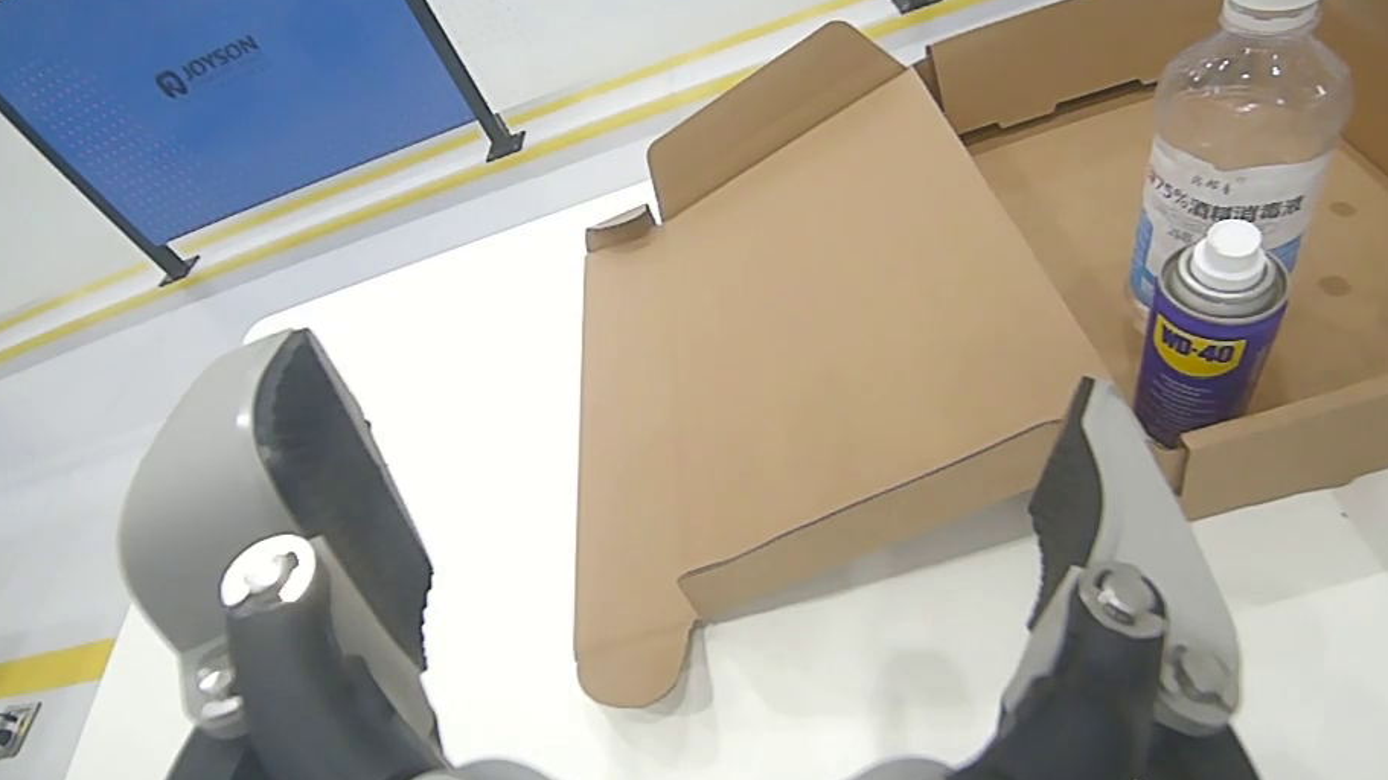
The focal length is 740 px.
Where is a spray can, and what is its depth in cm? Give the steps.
Pixel: (1219, 306)
Opposite edges: (1149, 313), (1268, 354)
Size in the image = √((1268 - 1149)² + (354 - 313)²) = 126 px
Real size ≈ 4.4 cm
Distance from the camera = focal length · real size / size in the image = 740 · 4.4 / 126 = 25.8 cm
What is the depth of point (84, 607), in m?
1.67
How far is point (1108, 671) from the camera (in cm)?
7.3
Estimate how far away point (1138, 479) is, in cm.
9.8
